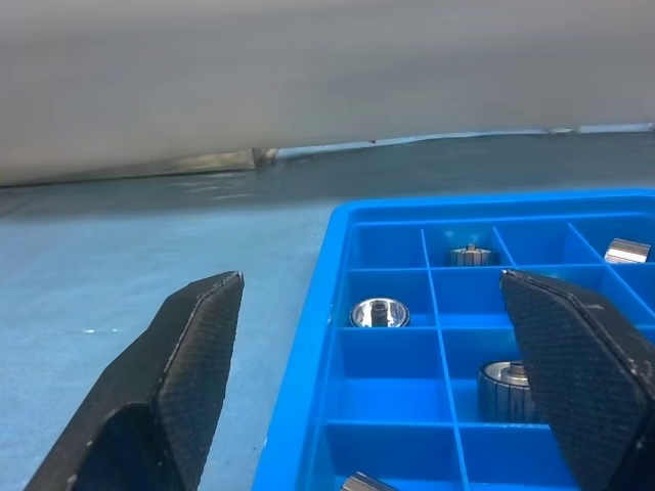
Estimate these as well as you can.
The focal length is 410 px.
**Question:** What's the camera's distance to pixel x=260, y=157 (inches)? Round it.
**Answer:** Its depth is about 24 in.

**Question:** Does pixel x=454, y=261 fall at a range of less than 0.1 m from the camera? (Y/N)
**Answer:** N

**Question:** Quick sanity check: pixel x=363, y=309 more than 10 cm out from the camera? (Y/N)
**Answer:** Y

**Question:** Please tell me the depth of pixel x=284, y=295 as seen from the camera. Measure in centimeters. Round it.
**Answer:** 30 cm from the camera.

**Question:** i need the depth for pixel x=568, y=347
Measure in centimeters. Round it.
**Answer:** Maybe 8 cm.

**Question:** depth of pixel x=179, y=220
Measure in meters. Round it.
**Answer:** It's roughly 0.47 m from the lens.

